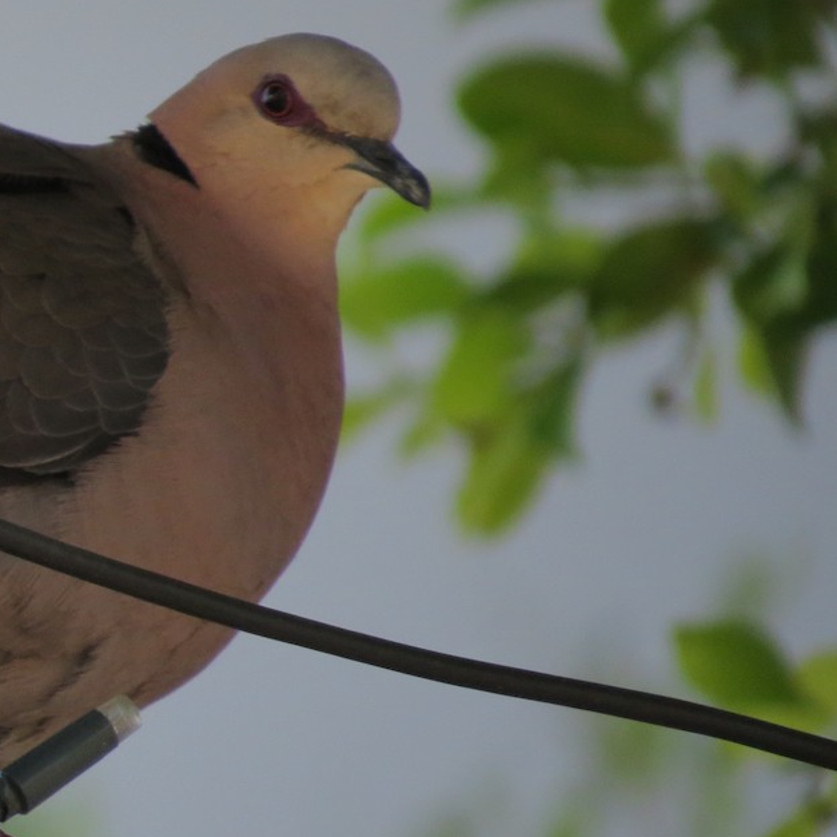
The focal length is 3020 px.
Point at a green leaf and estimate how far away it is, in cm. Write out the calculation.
Pixel: (564, 111)
Endpoints: (462, 83), (674, 143)
Size in pixels = √((674 − 462)² + (143 − 83)²) = 220 px
Physical size ≈ 5.5 cm
Depth = focal length × physical size / size in pixels = 3020 × 5.5 / 220 = 75.5 cm
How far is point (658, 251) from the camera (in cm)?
74.1
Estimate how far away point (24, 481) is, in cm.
70.0
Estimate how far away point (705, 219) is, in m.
0.752
